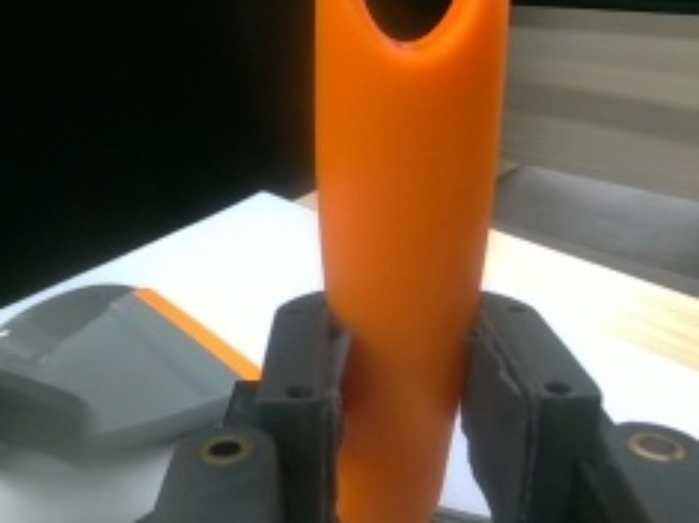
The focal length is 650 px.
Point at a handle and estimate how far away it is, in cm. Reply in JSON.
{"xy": [403, 144], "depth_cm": 7.9}
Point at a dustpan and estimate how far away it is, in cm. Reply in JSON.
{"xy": [111, 355], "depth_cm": 43.9}
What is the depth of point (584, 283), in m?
0.482
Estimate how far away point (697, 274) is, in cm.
155.1
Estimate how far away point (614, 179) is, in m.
1.482
